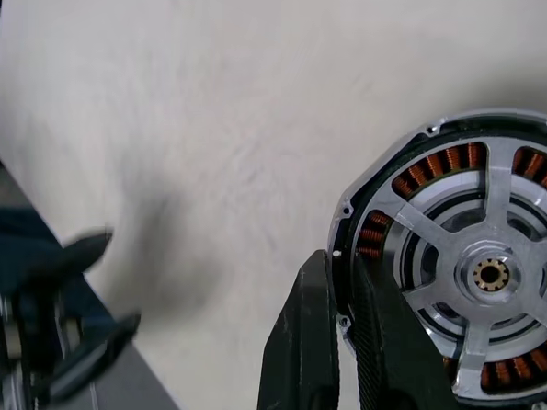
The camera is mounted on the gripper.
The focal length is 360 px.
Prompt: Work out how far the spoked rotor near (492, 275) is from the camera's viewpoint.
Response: 8.7 centimeters.

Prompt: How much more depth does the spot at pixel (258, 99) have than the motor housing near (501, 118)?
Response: 10.2 centimeters.

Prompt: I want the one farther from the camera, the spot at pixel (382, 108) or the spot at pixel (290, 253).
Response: The spot at pixel (290, 253).

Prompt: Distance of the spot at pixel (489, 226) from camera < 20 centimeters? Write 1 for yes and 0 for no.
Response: 1

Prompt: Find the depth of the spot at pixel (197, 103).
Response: 21.0 centimeters.

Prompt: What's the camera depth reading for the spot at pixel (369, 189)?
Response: 9.1 centimeters.

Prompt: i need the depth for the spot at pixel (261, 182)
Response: 18.5 centimeters.

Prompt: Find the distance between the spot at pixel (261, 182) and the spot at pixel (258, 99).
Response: 4.2 centimeters.

